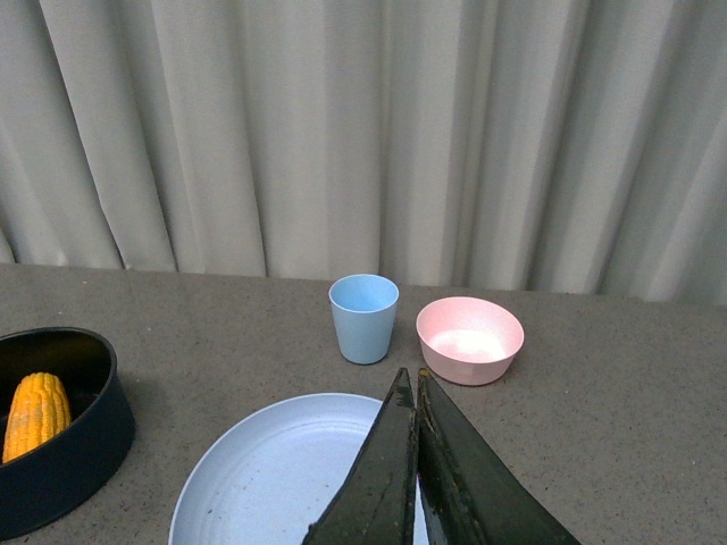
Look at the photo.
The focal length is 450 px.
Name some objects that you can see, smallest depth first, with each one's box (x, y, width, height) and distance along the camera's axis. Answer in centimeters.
black pot: [0, 328, 135, 212], 33.9 cm
white plate: [168, 393, 214, 152], 39.5 cm
yellow corn: [2, 372, 68, 91], 40.8 cm
blue cup: [329, 274, 70, 90], 54.6 cm
pink bowl: [416, 296, 108, 90], 56.0 cm
gray curtain: [0, 0, 727, 304], 59.9 cm

